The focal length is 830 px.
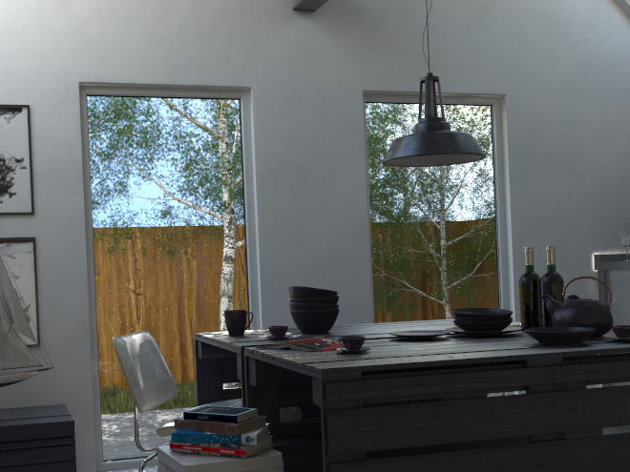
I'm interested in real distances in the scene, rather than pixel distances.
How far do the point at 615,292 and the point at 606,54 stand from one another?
1561 mm

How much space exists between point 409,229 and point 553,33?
5.29 ft

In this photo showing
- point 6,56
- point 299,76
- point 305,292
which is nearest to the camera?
point 305,292

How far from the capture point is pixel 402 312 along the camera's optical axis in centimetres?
519

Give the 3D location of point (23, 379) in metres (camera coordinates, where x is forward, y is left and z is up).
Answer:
(3.82, 1.39, -0.68)

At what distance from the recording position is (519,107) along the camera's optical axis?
18.0 feet

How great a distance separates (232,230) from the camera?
483 cm

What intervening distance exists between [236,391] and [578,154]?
296 cm

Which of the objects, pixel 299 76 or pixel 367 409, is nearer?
pixel 367 409

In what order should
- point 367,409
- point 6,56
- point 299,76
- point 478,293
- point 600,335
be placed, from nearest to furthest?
1. point 367,409
2. point 600,335
3. point 6,56
4. point 299,76
5. point 478,293

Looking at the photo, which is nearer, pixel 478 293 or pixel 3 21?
pixel 3 21

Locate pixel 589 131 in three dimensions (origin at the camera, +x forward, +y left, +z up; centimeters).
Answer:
(566, -177, 68)

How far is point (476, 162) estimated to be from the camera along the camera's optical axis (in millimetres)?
5426

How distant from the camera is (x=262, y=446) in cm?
267

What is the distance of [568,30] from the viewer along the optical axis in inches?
222

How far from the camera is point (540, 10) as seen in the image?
5.56 meters

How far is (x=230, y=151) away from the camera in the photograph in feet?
15.9

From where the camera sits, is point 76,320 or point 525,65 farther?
point 525,65

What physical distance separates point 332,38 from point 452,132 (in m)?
1.76

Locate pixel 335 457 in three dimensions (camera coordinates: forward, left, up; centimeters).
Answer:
(241, -5, -64)

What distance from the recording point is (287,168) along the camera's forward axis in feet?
16.0

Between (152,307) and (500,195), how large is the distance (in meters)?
2.34

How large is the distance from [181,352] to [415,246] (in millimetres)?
1602
